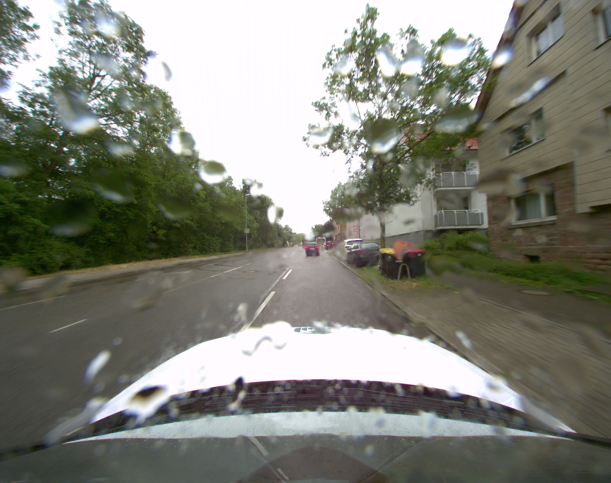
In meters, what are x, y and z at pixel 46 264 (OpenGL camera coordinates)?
(-14.60, -1.35, -12.68)

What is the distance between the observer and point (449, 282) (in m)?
7.15

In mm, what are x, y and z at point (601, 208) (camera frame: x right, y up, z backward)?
(8053, 856, -6303)

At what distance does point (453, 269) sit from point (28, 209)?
70.6 feet

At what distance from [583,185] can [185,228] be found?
30.9 metres

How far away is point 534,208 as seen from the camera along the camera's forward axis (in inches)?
345

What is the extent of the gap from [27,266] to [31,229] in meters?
1.91

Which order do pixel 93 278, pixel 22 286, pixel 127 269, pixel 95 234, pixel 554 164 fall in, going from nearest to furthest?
1. pixel 554 164
2. pixel 22 286
3. pixel 93 278
4. pixel 127 269
5. pixel 95 234

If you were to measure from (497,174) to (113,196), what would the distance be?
2258cm

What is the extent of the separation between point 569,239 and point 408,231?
37.7 ft

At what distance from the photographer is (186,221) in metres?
25.1

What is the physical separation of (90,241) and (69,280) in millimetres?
7154

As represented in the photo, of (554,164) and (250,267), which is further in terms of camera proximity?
(250,267)

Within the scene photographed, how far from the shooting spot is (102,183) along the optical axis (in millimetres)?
17300

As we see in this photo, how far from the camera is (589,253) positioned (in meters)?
6.59

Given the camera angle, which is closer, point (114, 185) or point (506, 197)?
point (506, 197)

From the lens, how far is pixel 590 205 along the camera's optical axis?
6.43m

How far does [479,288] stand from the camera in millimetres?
6351

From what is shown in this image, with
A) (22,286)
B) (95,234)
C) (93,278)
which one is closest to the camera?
(22,286)

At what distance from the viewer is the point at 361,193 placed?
386 inches

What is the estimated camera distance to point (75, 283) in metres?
9.87

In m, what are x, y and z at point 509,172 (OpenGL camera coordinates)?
(7.87, 2.62, -9.01)

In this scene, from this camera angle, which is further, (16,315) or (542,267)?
(542,267)
